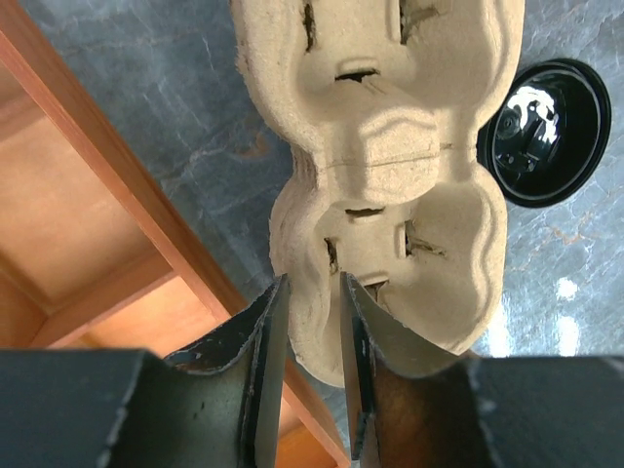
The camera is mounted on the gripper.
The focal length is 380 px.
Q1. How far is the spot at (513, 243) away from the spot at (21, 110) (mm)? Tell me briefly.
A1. About 298 mm.

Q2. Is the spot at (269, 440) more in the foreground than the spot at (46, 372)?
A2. No

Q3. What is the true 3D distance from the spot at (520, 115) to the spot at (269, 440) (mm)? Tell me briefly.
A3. Approximately 243 mm.

